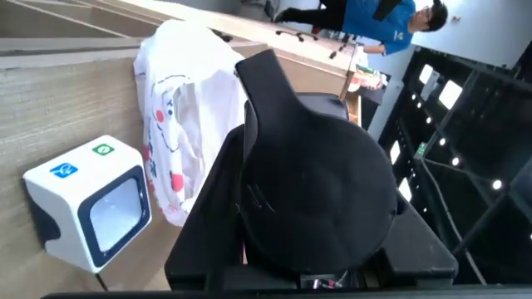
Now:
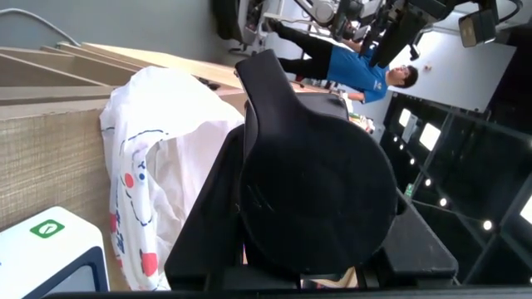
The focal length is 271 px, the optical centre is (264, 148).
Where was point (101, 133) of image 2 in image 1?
[135, 78]
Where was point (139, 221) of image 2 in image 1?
[168, 148]
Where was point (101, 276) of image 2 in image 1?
[143, 189]
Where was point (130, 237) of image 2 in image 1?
[162, 162]
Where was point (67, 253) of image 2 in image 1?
[119, 167]
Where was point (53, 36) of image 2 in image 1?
out of view
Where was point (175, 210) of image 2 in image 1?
[194, 150]
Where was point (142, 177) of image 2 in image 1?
[170, 113]
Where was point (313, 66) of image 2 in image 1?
[329, 17]
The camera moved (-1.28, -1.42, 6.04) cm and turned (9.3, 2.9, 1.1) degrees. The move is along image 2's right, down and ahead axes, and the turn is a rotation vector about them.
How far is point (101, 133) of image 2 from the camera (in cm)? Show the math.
In image 1: (135, 78)
Lens distortion: small
With the camera's turn undone = (135, 78) rotated by (-9.3, -2.9, -1.1) degrees = (121, 125)
Disparity in x = 121 − 101 = 20 px
Pixels from centre = 121 − 264 = -143 px
Depth = (focal length × move right − pixels from centre × move ahead) ÷ disparity = (271 × (-1.28) − (-143) × 6.04) ÷ 20 = (-346.88 − (-863.72)) ÷ 20 = 516.84 ÷ 20 = 25.8 cm
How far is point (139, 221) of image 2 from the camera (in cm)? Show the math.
In image 1: (168, 148)
Lens distortion: small
With the camera's turn undone = (168, 148) rotated by (-9.3, -2.9, -1.1) degrees = (151, 195)
Disparity in y = 195 − 221 = -26 px
Pixels from centre = 195 − 148 = 47 px
Depth = (focal length × move down − pixels from centre × move ahead) ÷ disparity = (271 × (-1.42) − 47 × 6.04) ÷ (-26) = (-384.82 − 283.88) ÷ (-26) = -668.7 ÷ (-26) = 25.7 cm
